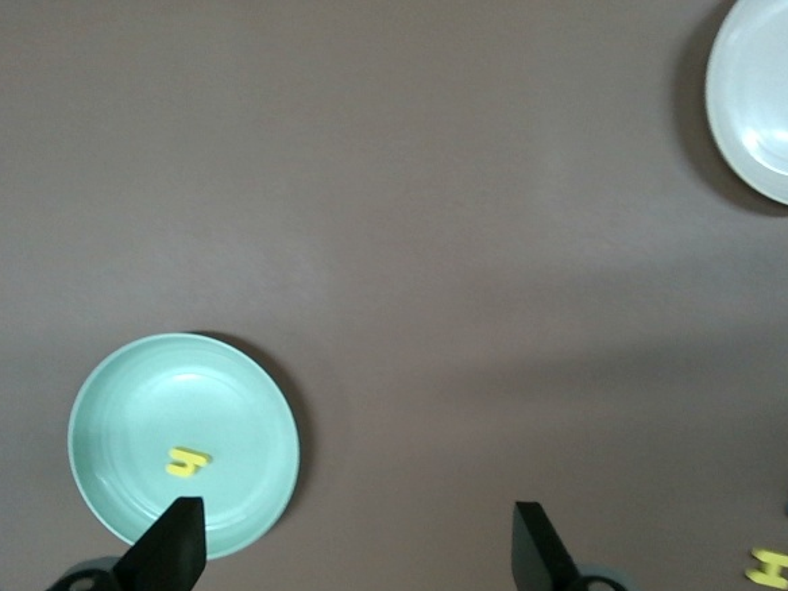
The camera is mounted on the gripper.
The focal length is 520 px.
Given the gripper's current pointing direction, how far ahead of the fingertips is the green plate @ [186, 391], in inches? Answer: 11.6 inches.
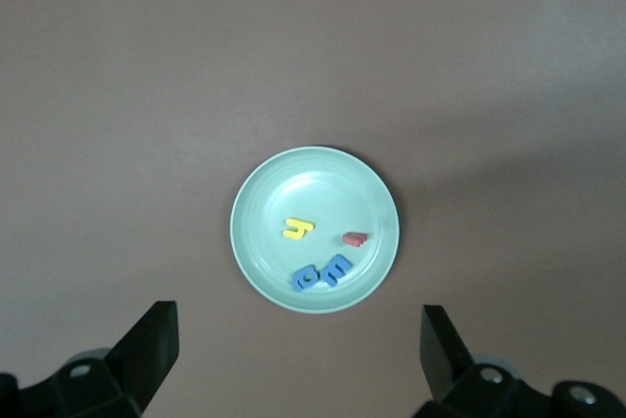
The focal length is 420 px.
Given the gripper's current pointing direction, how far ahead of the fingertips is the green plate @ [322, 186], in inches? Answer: 13.4 inches.
